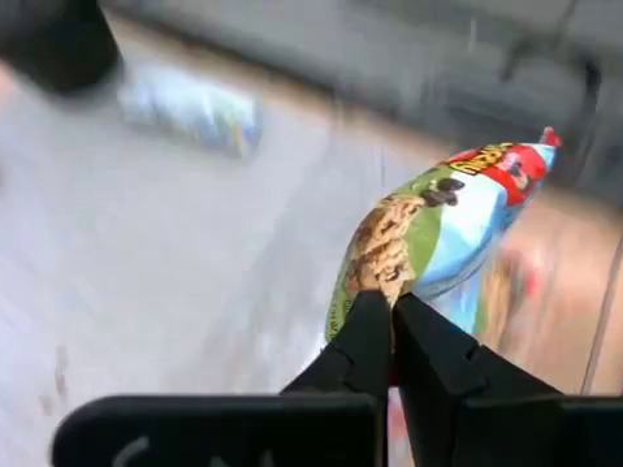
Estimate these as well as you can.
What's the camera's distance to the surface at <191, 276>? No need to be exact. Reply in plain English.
I'd estimate 32 centimetres.
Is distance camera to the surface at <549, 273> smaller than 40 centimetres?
Yes
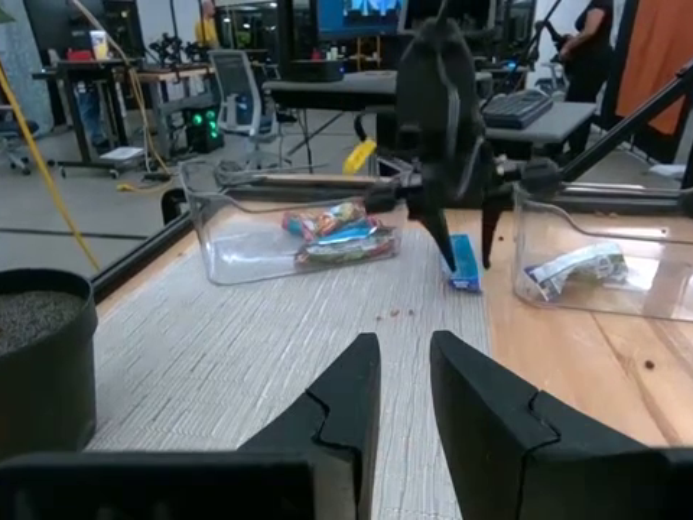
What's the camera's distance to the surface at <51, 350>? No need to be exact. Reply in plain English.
I'd estimate 26 centimetres.
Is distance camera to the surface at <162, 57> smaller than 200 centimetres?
No
